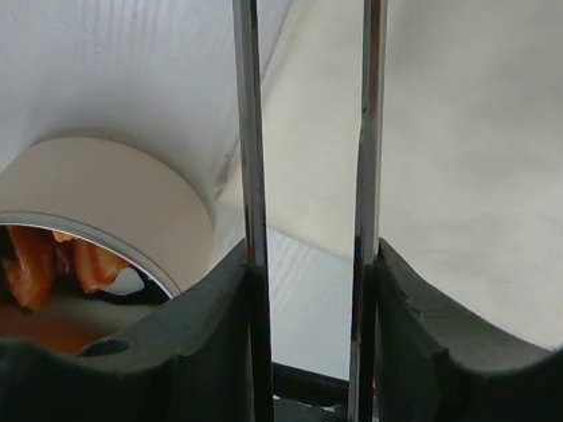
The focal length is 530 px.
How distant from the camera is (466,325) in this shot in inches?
3.26

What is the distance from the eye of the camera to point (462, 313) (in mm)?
89

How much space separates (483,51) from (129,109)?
0.16 m

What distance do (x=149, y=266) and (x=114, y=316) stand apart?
0.355 ft

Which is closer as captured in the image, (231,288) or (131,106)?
(231,288)

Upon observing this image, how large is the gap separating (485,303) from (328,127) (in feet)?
0.46

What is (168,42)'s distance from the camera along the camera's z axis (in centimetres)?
22.0

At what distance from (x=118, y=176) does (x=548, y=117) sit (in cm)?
18.6

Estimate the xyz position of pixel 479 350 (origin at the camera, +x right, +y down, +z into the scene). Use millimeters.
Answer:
(27, 19, 70)

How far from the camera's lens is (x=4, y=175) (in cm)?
24.8

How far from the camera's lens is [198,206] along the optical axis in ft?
0.88

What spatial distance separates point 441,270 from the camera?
27.2 cm

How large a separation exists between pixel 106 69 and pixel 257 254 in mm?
148

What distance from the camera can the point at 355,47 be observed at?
0.632ft

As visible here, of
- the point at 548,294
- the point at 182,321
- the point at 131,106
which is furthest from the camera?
the point at 548,294

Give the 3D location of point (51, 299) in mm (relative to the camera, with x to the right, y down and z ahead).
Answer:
(-125, 48, 298)

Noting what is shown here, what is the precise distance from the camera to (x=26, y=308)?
0.29m

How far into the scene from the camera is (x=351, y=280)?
0.31 metres

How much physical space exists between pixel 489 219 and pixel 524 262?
35 mm

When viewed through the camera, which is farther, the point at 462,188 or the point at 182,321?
the point at 462,188

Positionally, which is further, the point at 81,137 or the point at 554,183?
the point at 81,137

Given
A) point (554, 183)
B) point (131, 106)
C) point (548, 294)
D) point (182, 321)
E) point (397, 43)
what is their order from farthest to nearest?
point (548, 294)
point (131, 106)
point (554, 183)
point (397, 43)
point (182, 321)

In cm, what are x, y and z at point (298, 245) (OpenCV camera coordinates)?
(1.0, 1.9, 29.5)
